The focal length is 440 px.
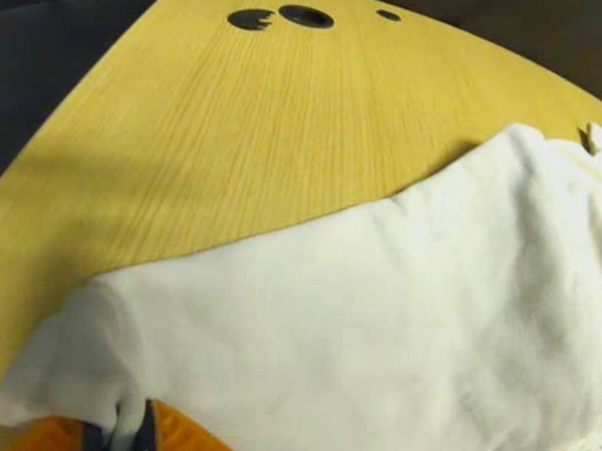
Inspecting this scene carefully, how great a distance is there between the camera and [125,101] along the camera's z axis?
0.860ft

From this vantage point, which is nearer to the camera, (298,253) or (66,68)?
(298,253)

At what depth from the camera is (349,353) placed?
0.600 ft

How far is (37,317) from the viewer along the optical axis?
15.7 cm

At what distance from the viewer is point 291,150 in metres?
0.269

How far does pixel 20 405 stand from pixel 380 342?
15.2 cm

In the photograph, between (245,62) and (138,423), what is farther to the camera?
(245,62)

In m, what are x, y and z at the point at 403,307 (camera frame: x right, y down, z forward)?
(0.053, 0.043, 0.206)

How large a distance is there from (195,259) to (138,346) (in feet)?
0.177

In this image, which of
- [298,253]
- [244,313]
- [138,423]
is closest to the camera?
[138,423]

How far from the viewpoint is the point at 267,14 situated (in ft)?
1.283

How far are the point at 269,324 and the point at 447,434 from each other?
0.346 ft

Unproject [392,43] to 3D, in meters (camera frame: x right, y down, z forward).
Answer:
(0.112, -0.204, 0.412)

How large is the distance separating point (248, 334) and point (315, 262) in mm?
54

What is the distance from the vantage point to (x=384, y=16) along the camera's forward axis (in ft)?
1.510

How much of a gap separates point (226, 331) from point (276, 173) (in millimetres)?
118

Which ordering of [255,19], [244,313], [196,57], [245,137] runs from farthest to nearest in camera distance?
[255,19], [196,57], [245,137], [244,313]

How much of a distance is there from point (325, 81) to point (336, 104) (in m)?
0.033

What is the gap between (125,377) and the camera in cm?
12.8

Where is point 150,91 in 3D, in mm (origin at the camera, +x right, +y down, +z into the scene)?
(-99, -108, 276)

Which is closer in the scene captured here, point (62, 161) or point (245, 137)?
point (62, 161)

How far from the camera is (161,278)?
17.7 centimetres

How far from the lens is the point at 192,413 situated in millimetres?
143
